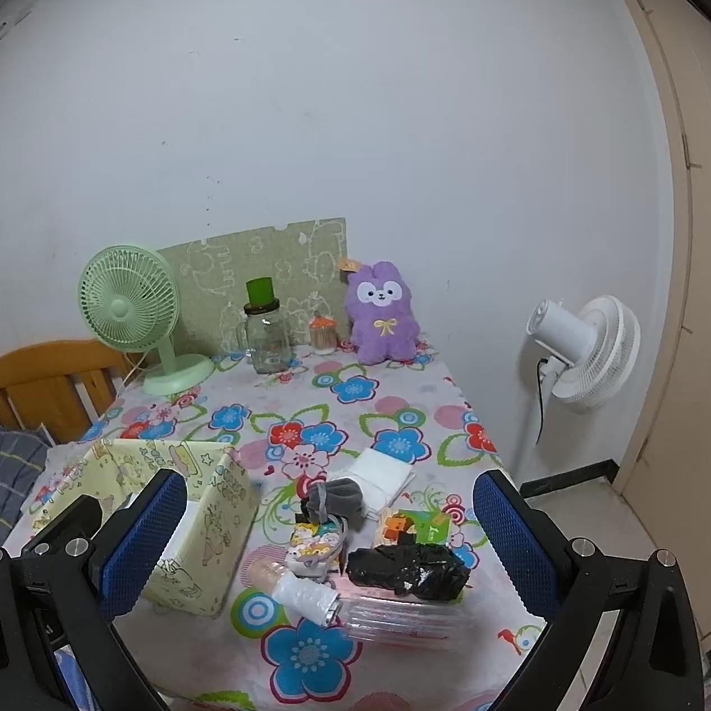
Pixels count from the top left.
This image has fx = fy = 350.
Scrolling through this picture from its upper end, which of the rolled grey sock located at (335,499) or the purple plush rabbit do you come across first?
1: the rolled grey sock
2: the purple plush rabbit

2

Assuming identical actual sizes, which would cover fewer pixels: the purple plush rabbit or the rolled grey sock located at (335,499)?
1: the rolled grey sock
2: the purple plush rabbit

2

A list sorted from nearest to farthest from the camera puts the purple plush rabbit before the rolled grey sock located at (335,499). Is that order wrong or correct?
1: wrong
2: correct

1

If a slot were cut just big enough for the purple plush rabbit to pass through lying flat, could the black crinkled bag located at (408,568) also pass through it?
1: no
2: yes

2

